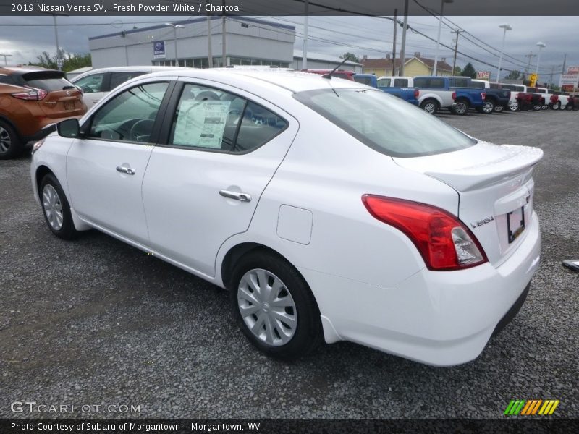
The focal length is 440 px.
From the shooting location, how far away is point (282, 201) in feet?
7.45

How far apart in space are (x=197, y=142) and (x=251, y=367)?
1434 mm

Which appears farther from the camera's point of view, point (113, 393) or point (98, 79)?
point (98, 79)

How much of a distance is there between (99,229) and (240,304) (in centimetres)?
179

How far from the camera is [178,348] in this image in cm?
269

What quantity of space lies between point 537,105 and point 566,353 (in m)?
33.5

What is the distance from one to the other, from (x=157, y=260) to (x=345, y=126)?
7.59ft

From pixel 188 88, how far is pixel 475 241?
6.79ft

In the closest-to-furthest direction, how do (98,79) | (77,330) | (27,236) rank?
(77,330), (27,236), (98,79)

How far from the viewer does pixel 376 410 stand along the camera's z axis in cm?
222

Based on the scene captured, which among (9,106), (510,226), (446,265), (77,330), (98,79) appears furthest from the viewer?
(98,79)

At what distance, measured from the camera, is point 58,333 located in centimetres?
283

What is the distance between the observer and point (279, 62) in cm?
4844

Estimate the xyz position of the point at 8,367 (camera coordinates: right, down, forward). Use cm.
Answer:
(-158, 85, 250)

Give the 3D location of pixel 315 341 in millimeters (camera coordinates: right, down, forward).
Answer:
(142, 666, 2381)

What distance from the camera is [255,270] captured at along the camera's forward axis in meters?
2.48

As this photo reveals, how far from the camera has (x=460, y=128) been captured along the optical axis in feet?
52.5

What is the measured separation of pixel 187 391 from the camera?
7.62ft

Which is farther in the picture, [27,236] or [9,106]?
[9,106]

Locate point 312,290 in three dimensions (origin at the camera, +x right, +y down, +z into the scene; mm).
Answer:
(114, 367, 2219)

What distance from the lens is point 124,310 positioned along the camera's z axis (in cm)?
310

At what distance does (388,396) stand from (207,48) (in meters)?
45.7

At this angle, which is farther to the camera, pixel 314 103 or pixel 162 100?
pixel 162 100
